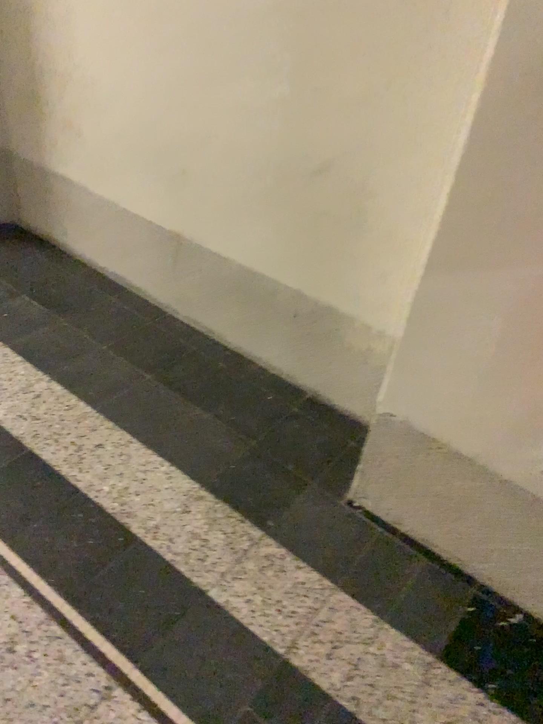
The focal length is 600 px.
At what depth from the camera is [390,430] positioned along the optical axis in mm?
1353

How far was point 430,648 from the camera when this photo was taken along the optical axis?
124 centimetres

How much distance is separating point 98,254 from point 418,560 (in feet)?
4.95

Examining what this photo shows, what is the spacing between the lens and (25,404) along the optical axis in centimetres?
165

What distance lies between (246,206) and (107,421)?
0.70 m

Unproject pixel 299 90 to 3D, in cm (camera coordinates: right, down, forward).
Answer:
(7, -62, 142)

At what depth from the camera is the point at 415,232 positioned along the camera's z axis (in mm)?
1388

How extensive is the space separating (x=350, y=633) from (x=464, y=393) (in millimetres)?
544

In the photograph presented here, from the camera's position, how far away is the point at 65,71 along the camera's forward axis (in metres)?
1.90

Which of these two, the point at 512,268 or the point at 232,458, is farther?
the point at 232,458

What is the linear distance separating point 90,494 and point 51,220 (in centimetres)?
128

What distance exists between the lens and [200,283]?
191 cm

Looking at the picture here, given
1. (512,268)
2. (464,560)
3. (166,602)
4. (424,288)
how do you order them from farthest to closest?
(464,560)
(166,602)
(424,288)
(512,268)

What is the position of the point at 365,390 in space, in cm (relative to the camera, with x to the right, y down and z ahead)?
(27, 10, 169)

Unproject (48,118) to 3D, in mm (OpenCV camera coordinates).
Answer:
(-762, -807, 2059)

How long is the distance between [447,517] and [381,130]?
88 centimetres

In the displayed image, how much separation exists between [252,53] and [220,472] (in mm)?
1039

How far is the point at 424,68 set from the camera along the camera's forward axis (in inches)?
48.0

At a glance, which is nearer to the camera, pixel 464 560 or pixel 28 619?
pixel 28 619

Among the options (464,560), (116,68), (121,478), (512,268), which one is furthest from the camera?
(116,68)

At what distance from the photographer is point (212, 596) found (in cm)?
126

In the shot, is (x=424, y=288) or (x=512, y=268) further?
(x=424, y=288)

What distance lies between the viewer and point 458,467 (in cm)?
127
